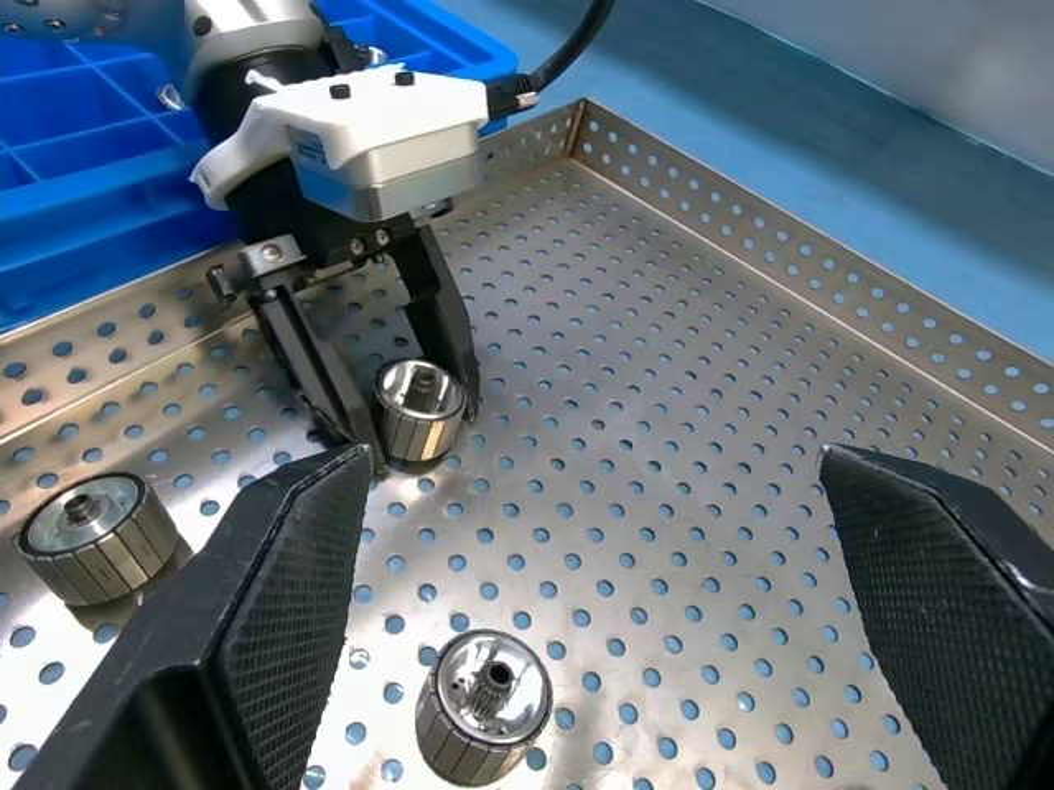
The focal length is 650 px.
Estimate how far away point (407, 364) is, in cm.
24.6
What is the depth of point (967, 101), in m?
0.57
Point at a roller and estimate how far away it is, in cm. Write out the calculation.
Pixel: (419, 410)
Edge pixels: (421, 361), (421, 463)
Span in the image = 463 - 361 = 102 px
True span ≈ 3.9 cm
Distance = focal length × true span / span in the image = 650 × 3.9 / 102 = 24.9 cm
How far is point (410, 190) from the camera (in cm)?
16.4
